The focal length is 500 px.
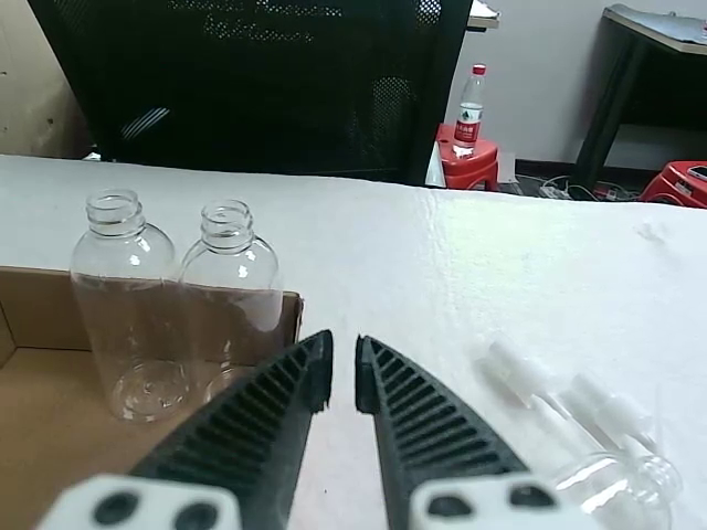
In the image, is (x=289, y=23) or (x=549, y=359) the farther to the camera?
(x=289, y=23)

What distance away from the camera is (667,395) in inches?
13.28

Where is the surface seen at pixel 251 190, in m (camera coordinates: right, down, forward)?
(-0.101, -0.071, 0.523)

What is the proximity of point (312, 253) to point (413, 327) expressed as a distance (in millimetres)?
120

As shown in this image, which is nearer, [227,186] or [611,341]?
[611,341]

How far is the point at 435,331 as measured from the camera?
0.37 meters

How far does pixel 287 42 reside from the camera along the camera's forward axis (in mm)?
585

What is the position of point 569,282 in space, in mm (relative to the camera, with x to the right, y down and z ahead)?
(193, 20, 436)

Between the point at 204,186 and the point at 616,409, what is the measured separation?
1.381 ft

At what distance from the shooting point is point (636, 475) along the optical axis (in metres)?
0.28

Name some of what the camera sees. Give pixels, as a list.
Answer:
- bottles (125, 310)

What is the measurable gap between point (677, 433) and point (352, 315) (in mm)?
221

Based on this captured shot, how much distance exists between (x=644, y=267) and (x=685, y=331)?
88 millimetres

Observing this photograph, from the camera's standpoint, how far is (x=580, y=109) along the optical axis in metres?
1.85

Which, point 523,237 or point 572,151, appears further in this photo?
point 572,151

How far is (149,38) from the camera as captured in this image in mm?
600

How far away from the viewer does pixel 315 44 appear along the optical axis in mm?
583

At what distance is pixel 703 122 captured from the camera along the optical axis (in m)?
1.75
